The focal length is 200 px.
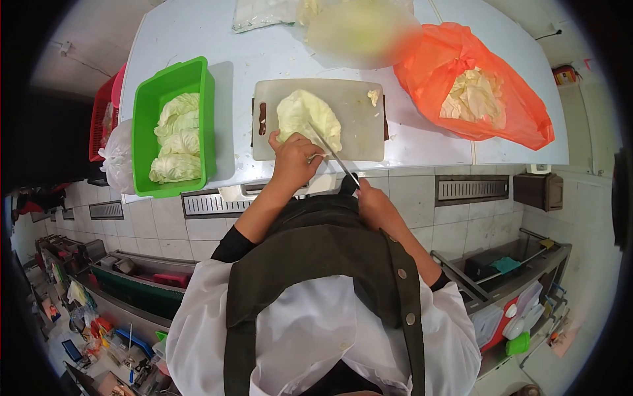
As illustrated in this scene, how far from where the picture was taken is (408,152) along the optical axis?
451 mm

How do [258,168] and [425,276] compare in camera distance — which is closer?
[425,276]

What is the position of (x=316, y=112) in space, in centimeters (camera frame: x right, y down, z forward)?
(-0.4, -15.8, 34.6)

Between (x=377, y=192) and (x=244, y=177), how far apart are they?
30.1cm

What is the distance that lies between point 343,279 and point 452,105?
1.326ft

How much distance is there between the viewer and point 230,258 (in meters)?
0.345

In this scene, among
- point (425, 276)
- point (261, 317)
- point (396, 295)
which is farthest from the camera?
point (425, 276)

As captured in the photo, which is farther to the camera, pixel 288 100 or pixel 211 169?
pixel 211 169

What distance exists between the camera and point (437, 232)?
1.447 metres

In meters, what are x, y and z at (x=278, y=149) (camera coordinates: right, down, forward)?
(-0.076, -0.094, 0.370)

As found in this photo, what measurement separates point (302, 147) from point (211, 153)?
229mm

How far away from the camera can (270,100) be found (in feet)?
1.349

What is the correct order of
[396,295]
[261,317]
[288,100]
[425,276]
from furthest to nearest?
1. [288,100]
2. [425,276]
3. [396,295]
4. [261,317]

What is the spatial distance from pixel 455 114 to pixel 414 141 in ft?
0.431

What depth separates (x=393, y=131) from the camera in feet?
1.447

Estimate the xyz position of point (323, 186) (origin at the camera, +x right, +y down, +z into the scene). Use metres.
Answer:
(0.011, -0.031, 0.472)

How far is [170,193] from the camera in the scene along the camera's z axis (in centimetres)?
35.0

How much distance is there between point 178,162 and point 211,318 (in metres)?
0.366

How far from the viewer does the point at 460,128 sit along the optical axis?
1.034 feet

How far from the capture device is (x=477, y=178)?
1423 mm

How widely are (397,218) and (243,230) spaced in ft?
0.905

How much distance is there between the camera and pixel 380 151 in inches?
17.15

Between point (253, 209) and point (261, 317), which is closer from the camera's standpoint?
point (261, 317)
